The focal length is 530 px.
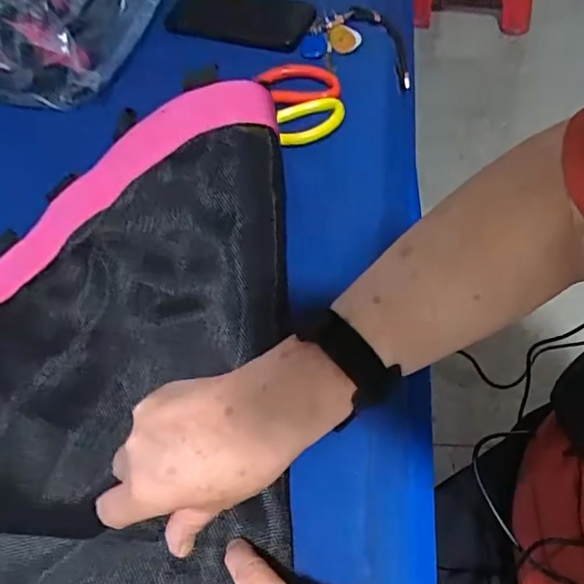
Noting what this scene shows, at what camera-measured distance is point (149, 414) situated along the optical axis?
0.313 meters

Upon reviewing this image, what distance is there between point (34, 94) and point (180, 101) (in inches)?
10.30

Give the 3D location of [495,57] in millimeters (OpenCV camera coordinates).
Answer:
(643, -695, 1711)

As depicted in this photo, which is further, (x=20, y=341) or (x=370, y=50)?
(x=370, y=50)

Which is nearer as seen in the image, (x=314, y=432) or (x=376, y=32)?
(x=314, y=432)

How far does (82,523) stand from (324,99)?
44.7 cm

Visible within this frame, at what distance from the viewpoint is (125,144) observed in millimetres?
484

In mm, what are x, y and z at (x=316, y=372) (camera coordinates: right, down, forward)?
(15, 48, 296)

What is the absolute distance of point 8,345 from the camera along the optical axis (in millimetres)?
483

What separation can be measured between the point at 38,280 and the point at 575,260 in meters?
0.427

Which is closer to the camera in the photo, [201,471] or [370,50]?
[201,471]

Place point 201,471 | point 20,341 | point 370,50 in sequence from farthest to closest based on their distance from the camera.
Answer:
point 370,50 > point 20,341 > point 201,471

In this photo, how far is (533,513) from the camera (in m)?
0.357

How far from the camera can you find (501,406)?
42.96 inches

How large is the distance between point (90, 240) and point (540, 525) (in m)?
0.427

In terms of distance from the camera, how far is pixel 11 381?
464 millimetres

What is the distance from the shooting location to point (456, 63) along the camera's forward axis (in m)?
1.636

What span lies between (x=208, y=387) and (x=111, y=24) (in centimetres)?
51.3

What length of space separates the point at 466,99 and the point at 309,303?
138.1 centimetres

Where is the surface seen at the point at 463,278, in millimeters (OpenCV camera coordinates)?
(97, -5, 289)

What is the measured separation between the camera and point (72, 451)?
0.416m

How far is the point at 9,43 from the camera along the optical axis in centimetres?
63.5

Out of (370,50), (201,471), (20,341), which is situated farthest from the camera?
(370,50)
